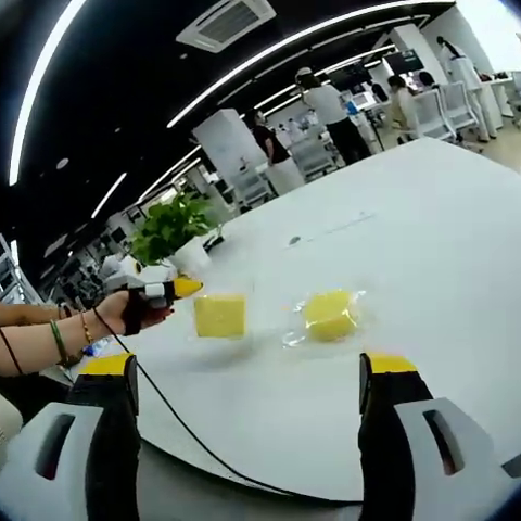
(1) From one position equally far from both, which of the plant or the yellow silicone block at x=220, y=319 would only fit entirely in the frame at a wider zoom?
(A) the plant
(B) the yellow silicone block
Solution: A
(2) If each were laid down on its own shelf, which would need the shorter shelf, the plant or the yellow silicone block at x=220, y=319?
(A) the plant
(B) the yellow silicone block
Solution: B
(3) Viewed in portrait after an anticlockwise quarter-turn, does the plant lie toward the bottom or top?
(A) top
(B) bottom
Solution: B
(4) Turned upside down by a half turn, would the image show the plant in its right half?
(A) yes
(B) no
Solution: A
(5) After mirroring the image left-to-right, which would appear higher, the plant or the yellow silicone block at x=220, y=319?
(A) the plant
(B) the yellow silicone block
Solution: A
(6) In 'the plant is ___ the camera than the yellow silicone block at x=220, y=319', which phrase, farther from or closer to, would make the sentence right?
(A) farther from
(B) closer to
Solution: A
